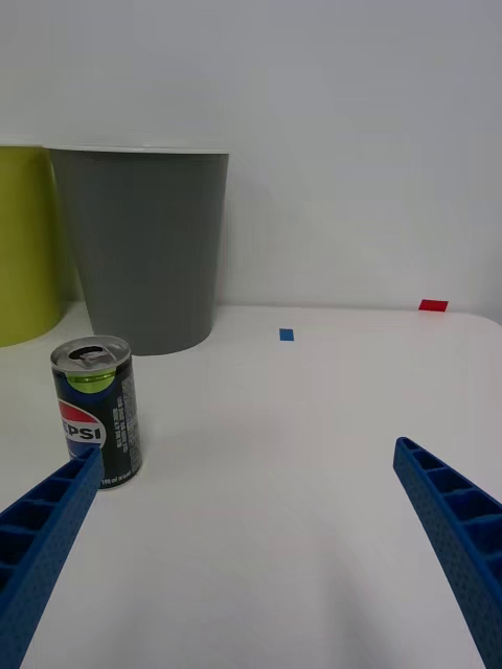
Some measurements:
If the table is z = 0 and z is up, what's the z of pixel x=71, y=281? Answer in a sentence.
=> It's 34 millimetres up.
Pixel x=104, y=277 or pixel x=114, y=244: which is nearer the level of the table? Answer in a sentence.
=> Pixel x=104, y=277 is lower.
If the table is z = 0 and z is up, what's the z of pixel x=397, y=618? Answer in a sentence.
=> It's 0 millimetres up.
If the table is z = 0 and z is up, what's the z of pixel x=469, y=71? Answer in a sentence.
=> Its height is 328 millimetres.
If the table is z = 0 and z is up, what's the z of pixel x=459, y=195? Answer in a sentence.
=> It's 180 millimetres up.
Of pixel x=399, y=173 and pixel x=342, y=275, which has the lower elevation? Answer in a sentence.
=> Pixel x=342, y=275 is lower.
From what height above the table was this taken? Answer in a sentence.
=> It's 236 millimetres up.
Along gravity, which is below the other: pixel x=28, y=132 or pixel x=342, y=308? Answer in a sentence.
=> It's pixel x=342, y=308.
